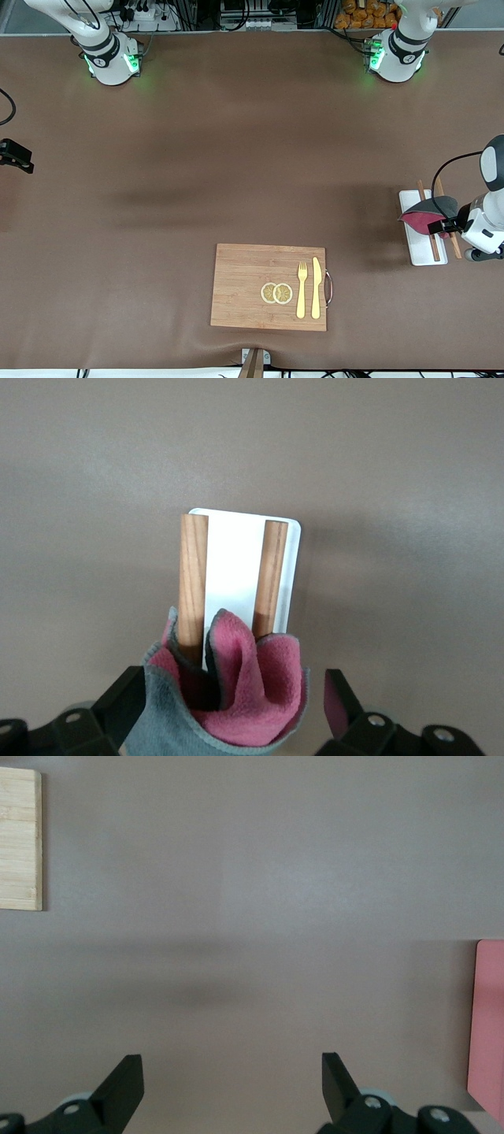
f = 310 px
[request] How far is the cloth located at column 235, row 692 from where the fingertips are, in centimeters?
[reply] about 1.1 cm
